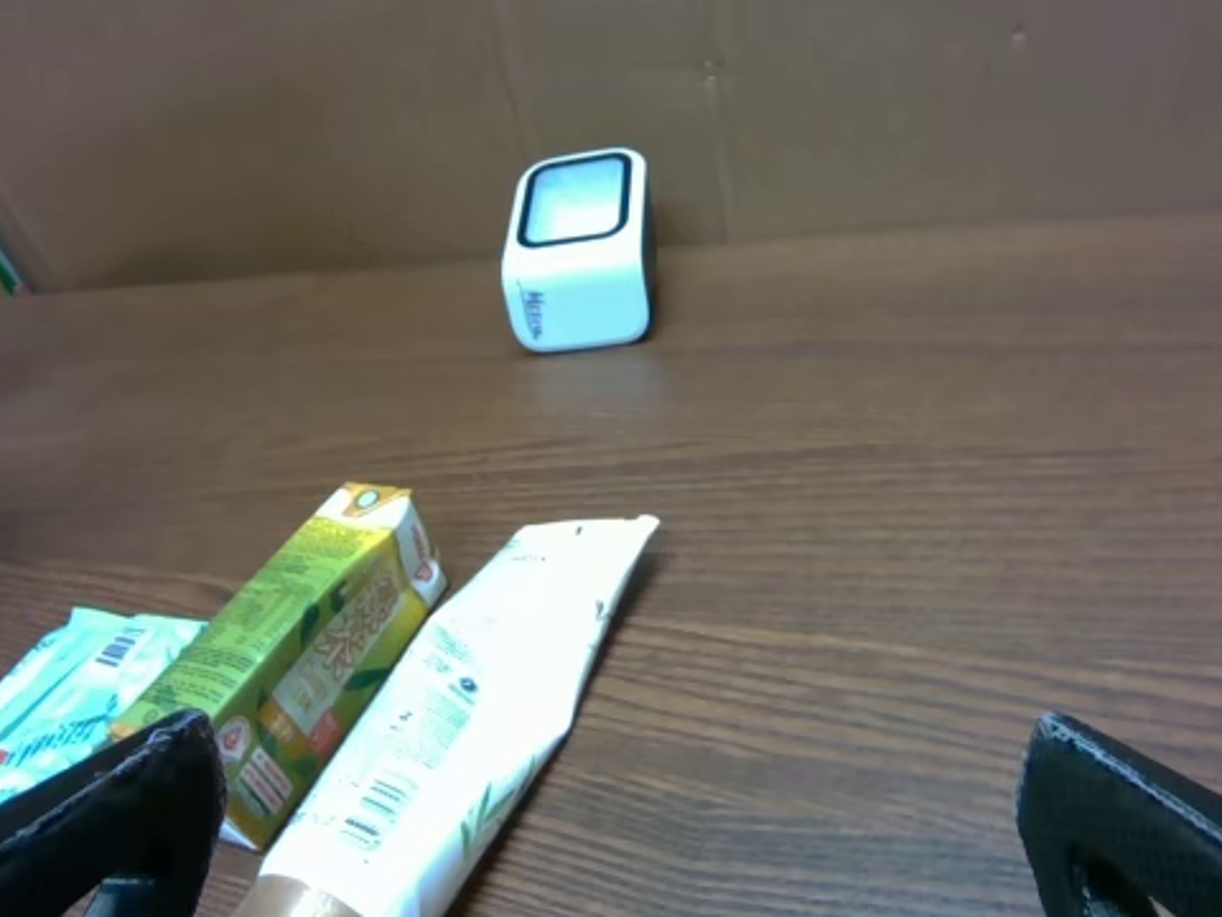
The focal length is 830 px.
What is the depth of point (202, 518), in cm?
46.4
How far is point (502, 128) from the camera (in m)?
0.64
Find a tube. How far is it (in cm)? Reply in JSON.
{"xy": [462, 727], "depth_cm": 27.2}
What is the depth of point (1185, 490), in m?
0.33
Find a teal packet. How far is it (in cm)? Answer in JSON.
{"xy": [31, 729], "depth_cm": 31.7}
